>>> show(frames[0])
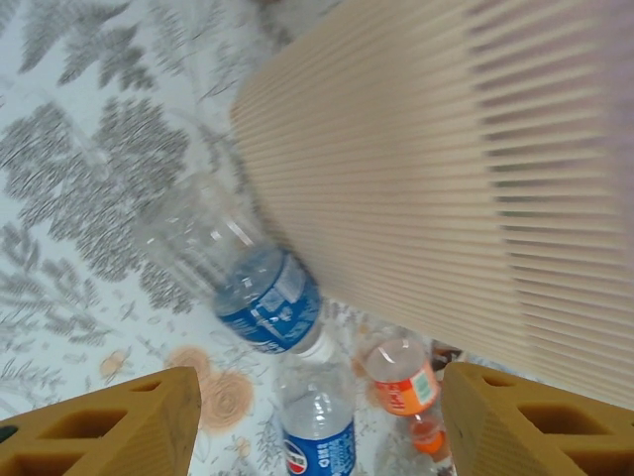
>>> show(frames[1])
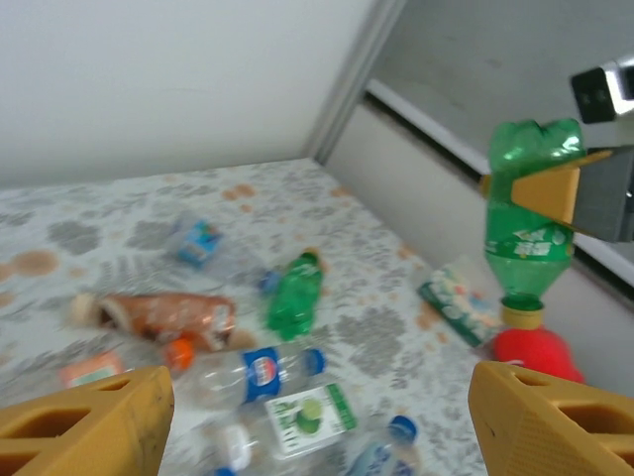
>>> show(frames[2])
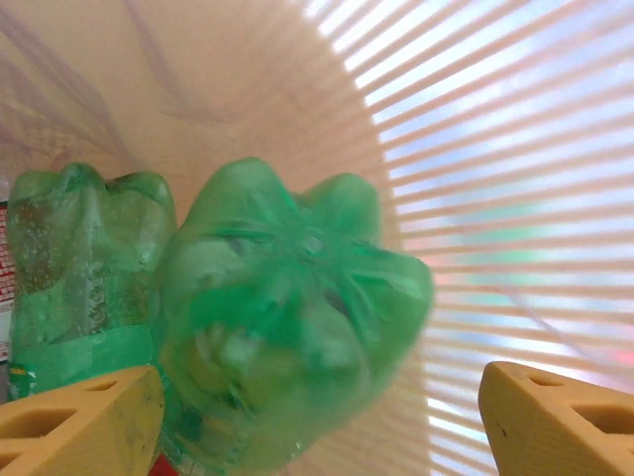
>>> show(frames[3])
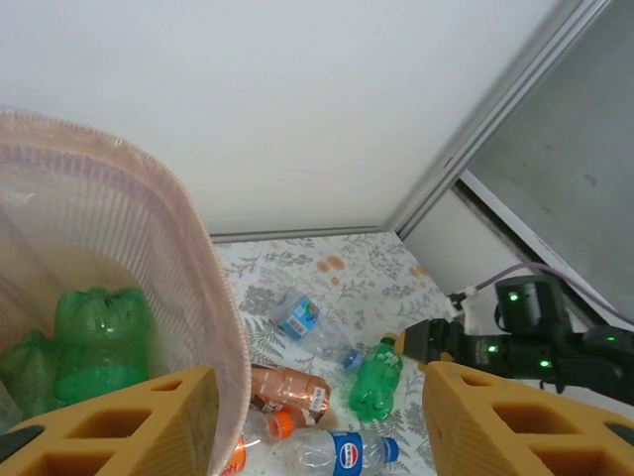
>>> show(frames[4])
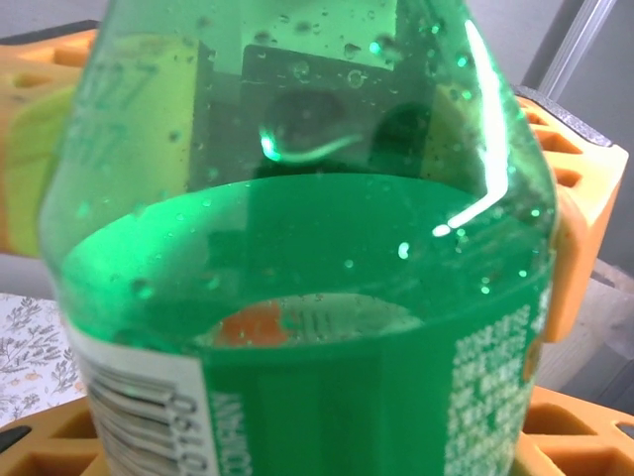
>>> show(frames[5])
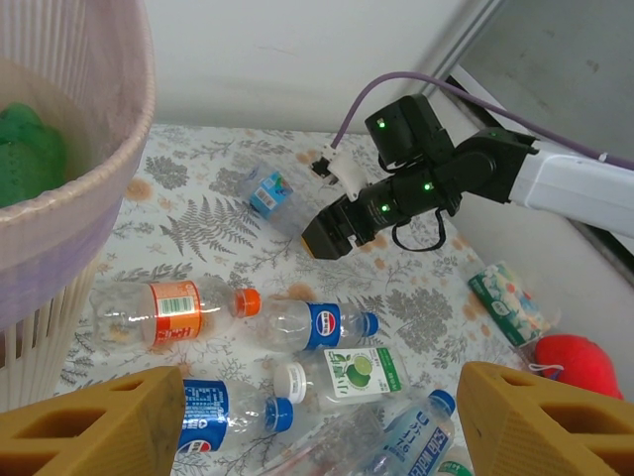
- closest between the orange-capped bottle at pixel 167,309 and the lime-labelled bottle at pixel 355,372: orange-capped bottle
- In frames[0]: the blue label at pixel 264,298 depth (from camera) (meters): 0.239
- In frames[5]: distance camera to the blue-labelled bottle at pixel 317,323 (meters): 0.425
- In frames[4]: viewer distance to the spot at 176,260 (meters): 0.038
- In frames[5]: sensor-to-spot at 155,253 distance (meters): 0.444
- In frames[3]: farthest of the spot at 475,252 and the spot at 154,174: spot at 475,252
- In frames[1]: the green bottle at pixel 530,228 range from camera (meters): 0.275
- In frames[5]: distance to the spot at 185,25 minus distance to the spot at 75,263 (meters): 0.418
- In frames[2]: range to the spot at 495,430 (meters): 0.088
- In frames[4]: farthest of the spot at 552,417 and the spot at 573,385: spot at 573,385
